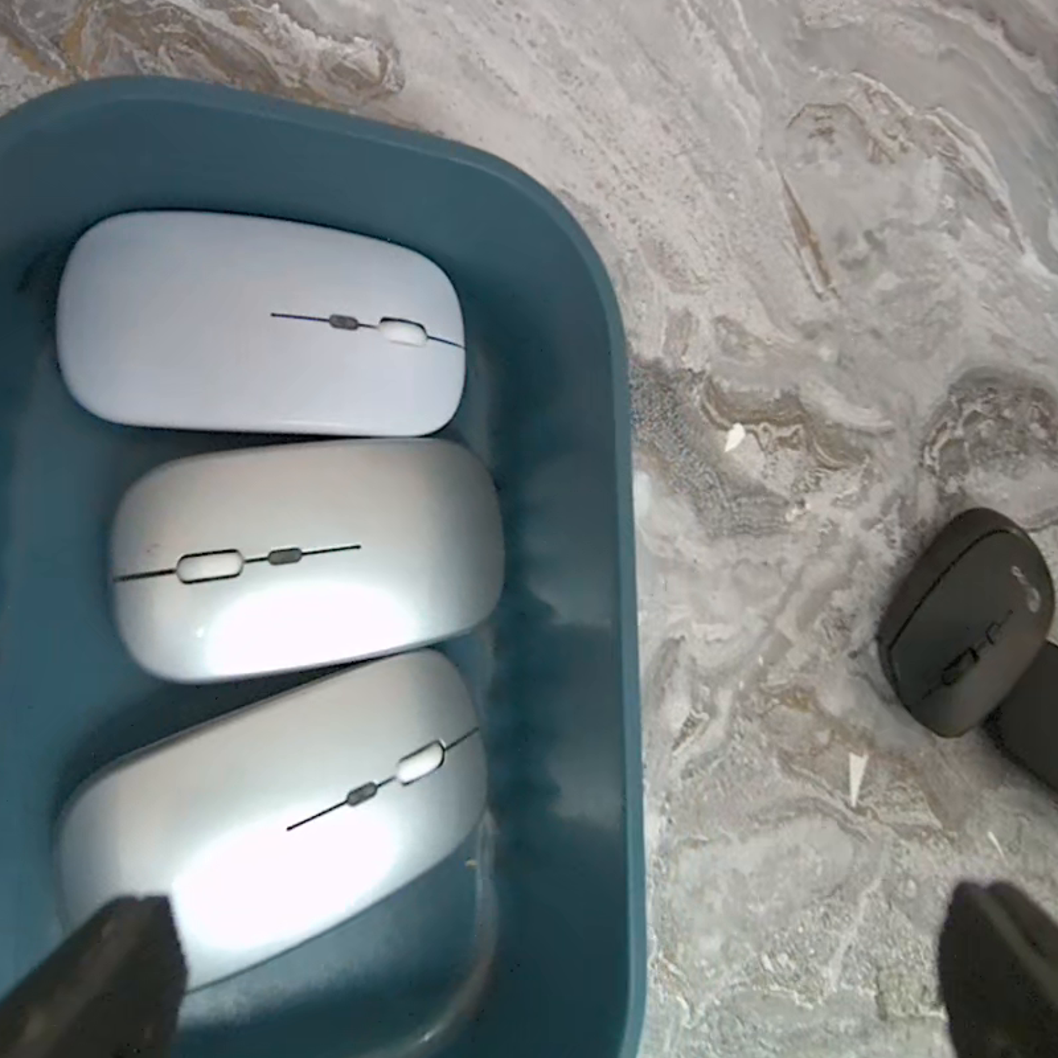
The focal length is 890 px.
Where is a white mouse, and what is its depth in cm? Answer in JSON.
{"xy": [226, 323], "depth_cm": 23.9}
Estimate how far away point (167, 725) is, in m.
0.238
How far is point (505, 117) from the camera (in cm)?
31.9
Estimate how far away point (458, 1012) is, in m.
0.258
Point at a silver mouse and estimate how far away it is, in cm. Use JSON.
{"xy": [296, 808], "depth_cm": 22.6}
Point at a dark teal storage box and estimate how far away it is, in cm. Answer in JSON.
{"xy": [429, 1050], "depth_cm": 25.1}
